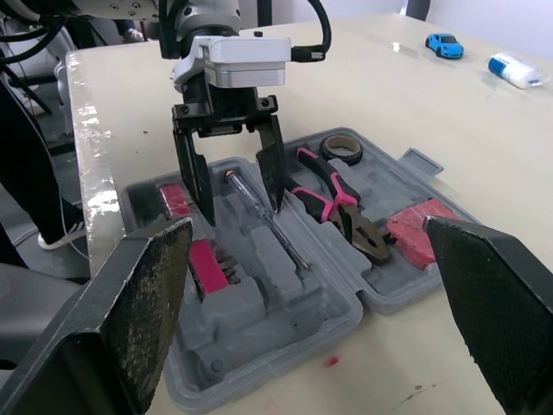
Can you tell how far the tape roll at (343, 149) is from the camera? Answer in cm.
About 35.7 cm
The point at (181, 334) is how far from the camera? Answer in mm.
About 203 mm
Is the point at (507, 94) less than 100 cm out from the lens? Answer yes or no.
Yes
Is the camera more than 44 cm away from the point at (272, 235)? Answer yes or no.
No
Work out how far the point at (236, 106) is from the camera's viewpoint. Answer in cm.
About 23.8 cm
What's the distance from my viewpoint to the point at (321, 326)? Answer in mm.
About 198 mm
